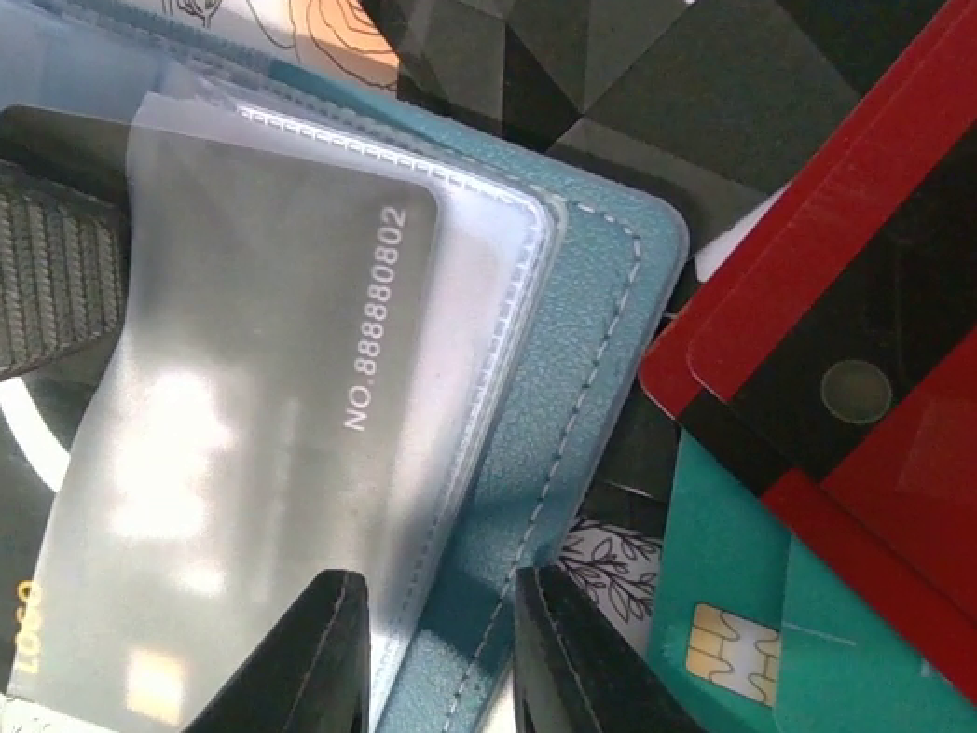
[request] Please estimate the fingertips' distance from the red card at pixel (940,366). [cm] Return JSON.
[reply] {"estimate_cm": 6}
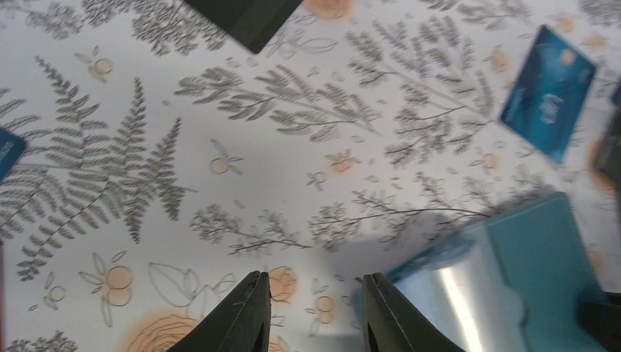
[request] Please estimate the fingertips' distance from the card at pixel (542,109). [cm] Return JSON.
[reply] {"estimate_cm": 20}
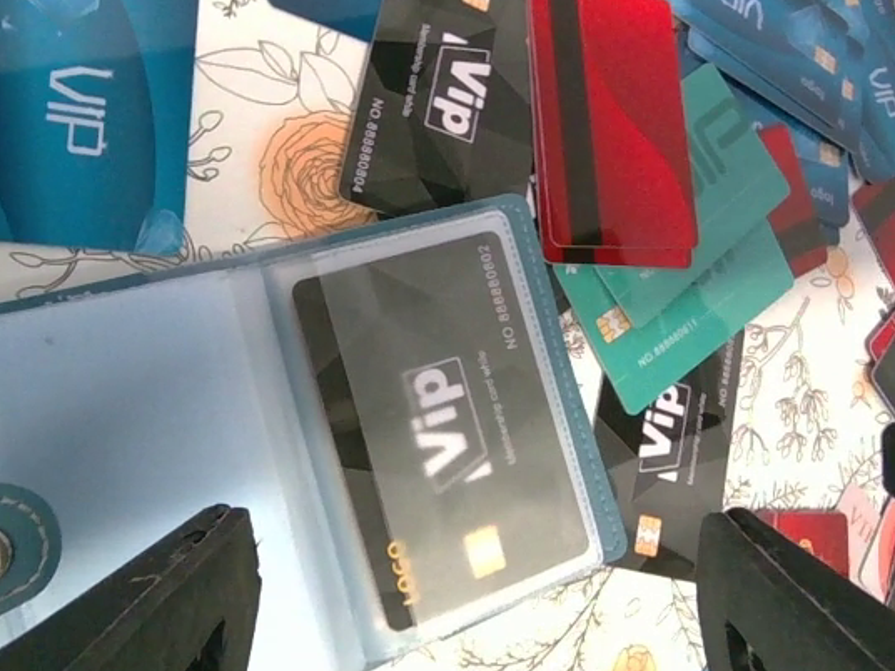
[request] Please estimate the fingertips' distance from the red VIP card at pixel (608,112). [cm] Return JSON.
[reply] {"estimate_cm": 16}
